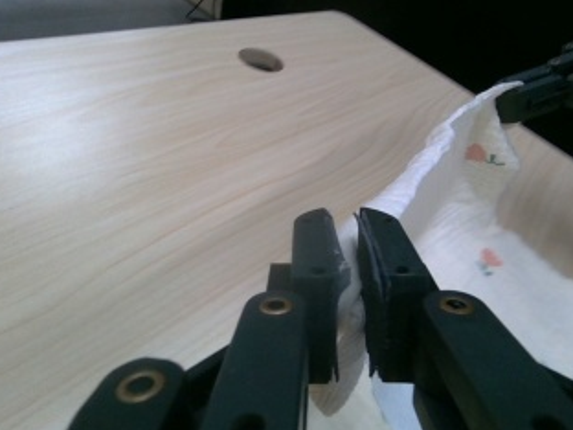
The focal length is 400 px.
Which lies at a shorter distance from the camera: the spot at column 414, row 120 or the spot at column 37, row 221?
The spot at column 37, row 221 sits closer.
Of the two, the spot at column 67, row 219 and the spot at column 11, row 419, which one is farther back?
Probably the spot at column 67, row 219.
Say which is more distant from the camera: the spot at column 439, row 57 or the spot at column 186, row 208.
I'd go with the spot at column 439, row 57.
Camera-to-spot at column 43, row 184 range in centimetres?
24.2 cm or so.
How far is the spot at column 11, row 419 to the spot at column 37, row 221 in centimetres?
Estimated: 10.4 cm.
